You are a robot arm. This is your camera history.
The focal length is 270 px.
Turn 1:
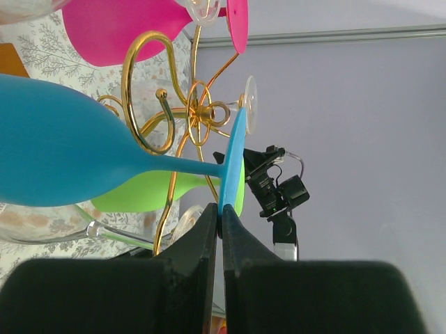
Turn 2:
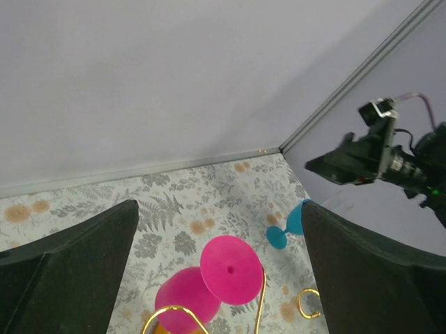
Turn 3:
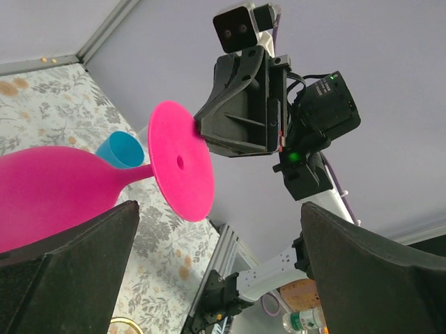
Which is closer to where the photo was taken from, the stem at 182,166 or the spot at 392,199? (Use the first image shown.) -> Closer: the stem at 182,166
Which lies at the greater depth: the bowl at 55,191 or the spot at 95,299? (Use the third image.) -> The bowl at 55,191 is deeper.
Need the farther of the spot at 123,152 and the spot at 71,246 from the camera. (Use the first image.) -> That's the spot at 71,246.
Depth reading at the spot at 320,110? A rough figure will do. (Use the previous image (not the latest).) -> Estimated at 99 centimetres.
